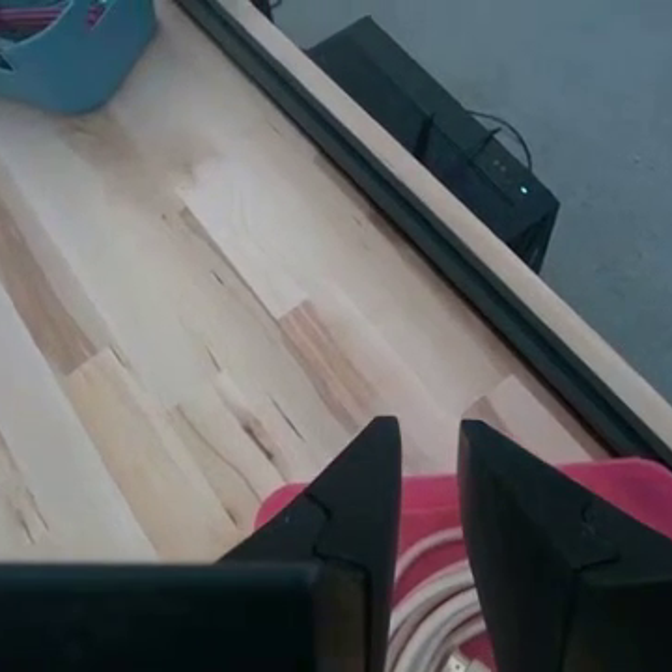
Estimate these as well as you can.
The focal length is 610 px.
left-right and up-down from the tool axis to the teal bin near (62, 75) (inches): left by 8.9; up by 3.2
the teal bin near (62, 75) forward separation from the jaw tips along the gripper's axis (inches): 14.1
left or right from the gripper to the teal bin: left
